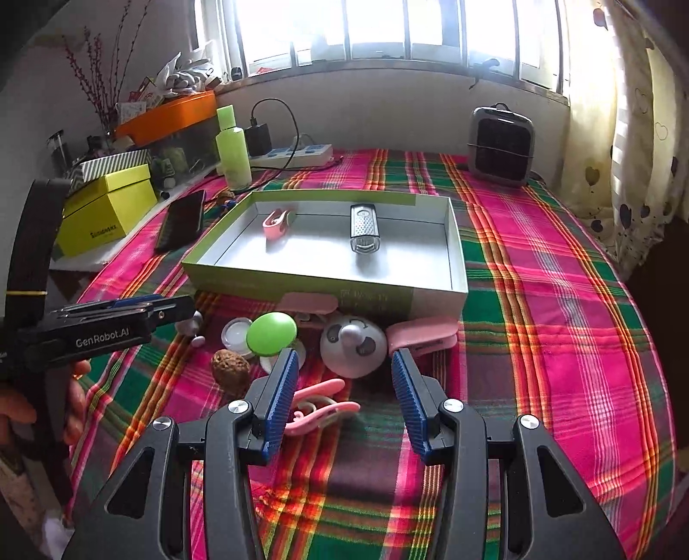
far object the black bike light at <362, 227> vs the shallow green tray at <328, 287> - the black bike light
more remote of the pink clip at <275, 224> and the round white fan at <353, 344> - the pink clip
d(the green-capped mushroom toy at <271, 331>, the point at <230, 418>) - 0.093 meters
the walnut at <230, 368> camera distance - 0.147 meters
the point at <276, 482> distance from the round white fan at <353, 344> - 0.098 meters
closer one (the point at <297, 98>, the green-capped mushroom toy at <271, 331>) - the green-capped mushroom toy at <271, 331>
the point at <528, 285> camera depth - 0.204 meters
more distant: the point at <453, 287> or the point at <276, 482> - the point at <453, 287>
